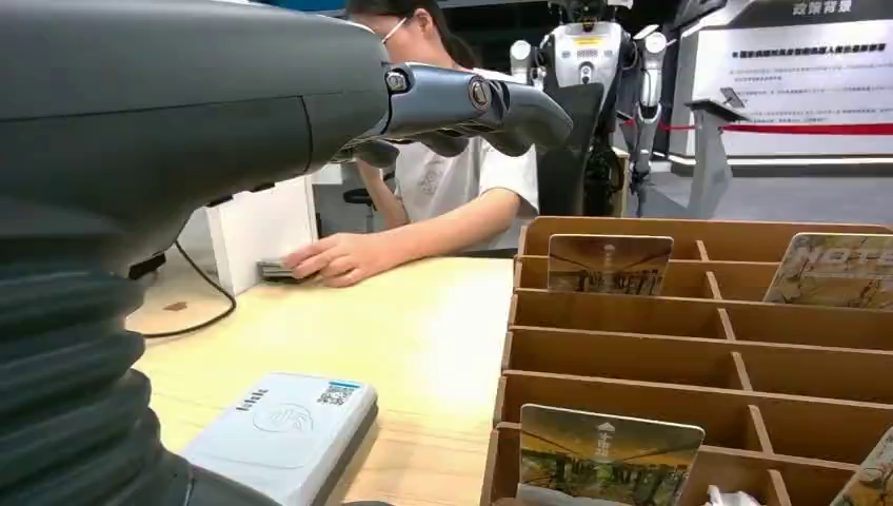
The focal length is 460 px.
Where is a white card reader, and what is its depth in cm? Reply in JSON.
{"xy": [283, 426], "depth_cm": 24.7}
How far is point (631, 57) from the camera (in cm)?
155.7
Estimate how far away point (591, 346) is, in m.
0.20
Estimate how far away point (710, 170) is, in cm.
214.8
